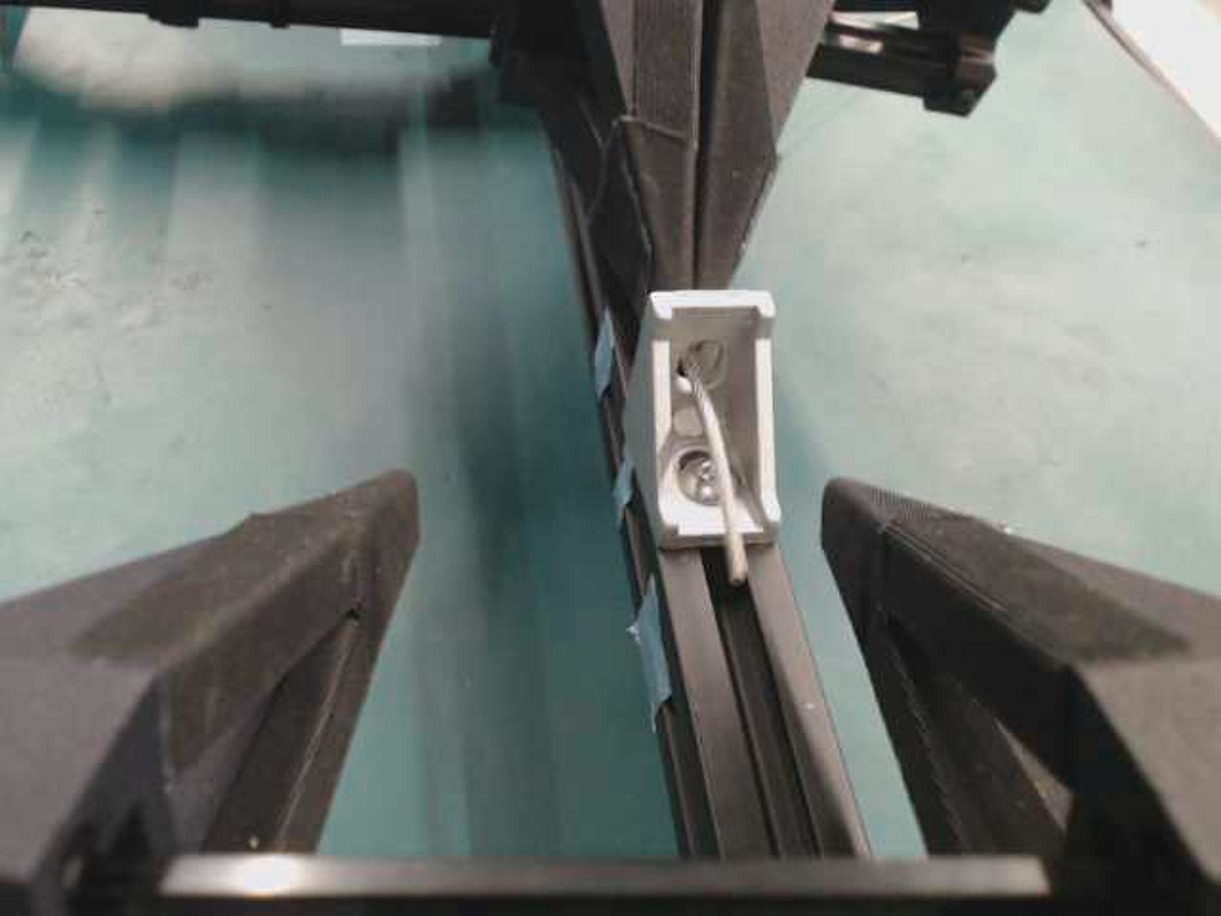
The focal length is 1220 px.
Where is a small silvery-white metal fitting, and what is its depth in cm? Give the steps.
Location: (718, 329)
Edges: (697, 290), (704, 544)
Span in pixels = sqrt((704 - 697)^2 + (544 - 290)^2) = 254 px
Real span: about 3.8 cm
Depth = focal length * real span / span in pixels = 1220 * 3.8 / 254 = 18.3 cm
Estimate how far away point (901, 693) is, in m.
0.14
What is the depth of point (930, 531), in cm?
13.3
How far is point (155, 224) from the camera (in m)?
0.28
